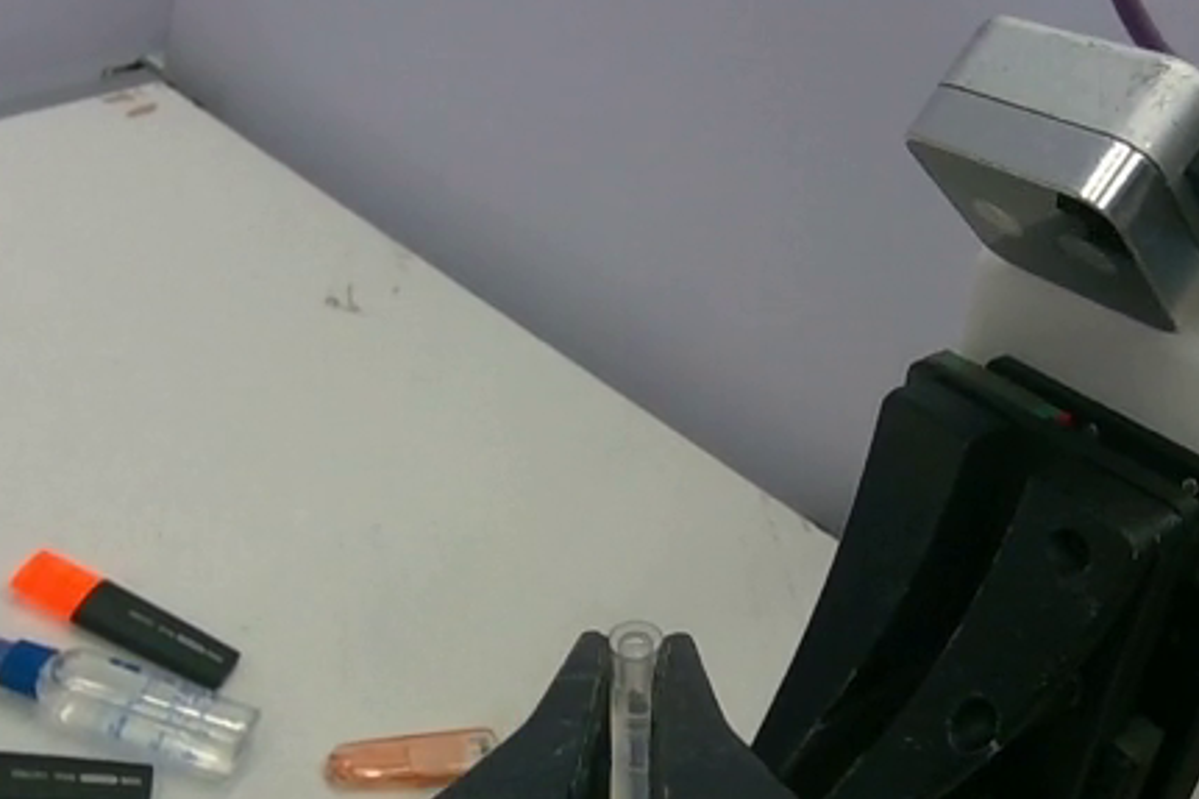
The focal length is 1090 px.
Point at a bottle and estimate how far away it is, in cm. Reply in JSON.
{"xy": [123, 702], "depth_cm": 47.1}
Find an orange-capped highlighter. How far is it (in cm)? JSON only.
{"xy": [62, 588], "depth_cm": 50.5}
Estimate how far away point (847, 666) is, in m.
0.197
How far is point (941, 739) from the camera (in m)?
0.181
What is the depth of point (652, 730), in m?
0.109
